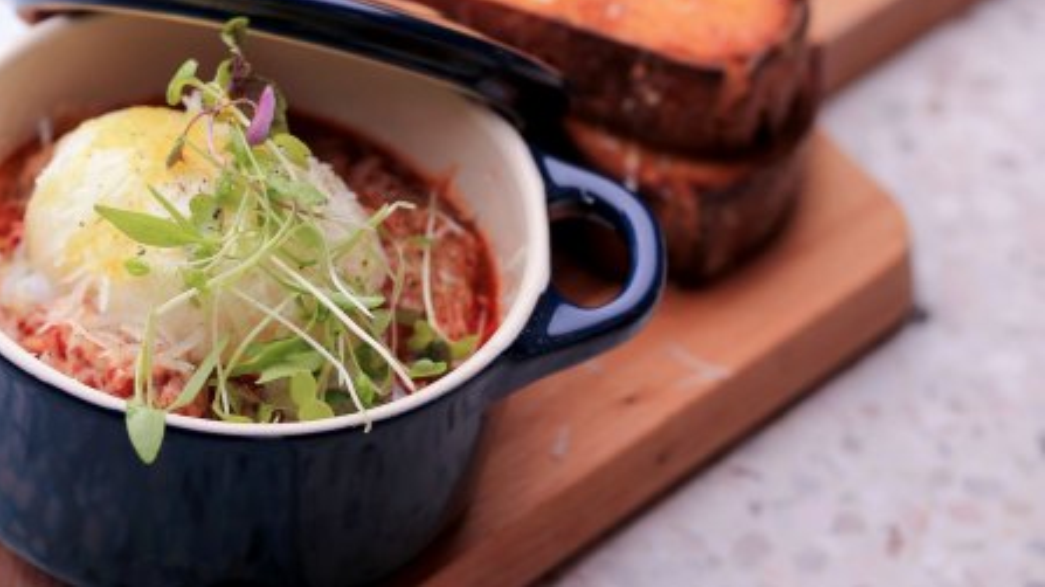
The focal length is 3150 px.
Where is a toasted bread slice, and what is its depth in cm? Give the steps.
Pixel: (702, 197)
Edges: (571, 139), (784, 221)
Size in the image = √((784 - 571)² + (221 - 139)²) = 228 px
Physical size ≈ 4.2 cm
Depth = focal length · physical size / size in the image = 3150 · 4.2 / 228 = 58.0 cm
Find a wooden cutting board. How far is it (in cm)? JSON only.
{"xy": [531, 436], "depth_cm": 55.6}
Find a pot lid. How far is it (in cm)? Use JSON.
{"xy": [288, 1], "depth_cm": 50.3}
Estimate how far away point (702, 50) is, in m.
0.57
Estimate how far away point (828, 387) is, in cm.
59.4
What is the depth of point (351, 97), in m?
0.56
